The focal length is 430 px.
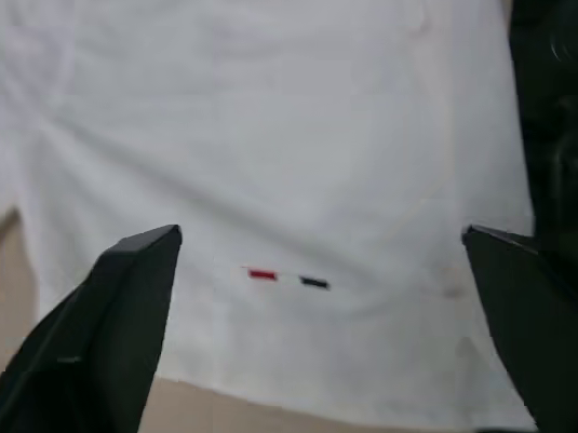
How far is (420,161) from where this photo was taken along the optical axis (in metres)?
0.183

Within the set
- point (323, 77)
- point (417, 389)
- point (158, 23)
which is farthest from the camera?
point (158, 23)

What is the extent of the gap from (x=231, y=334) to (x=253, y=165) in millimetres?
81

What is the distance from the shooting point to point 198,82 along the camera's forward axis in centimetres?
23.3

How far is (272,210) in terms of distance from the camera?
201 mm

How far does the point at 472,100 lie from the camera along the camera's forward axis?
0.182 metres

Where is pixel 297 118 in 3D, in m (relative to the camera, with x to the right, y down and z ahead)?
(0.004, -0.048, 0.208)

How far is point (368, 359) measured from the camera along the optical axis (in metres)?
0.172

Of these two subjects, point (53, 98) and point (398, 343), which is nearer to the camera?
point (398, 343)

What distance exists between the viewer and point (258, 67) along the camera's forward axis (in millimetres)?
223

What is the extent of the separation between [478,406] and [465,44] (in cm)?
15.1

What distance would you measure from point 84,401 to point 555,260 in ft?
0.269

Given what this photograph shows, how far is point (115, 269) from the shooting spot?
0.074 meters

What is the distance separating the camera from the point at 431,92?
0.189 metres

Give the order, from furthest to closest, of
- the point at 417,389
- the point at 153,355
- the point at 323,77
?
the point at 323,77
the point at 417,389
the point at 153,355

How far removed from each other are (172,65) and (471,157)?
170mm

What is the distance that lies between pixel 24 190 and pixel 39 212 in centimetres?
2.1

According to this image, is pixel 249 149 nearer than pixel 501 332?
No

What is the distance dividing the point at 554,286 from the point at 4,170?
30.1 centimetres

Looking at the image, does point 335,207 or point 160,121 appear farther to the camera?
point 160,121

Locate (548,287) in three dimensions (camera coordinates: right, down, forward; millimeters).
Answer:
(45, 12, 73)

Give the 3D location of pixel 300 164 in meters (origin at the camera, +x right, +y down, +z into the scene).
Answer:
(0.006, -0.025, 0.202)

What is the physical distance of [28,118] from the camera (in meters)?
0.272
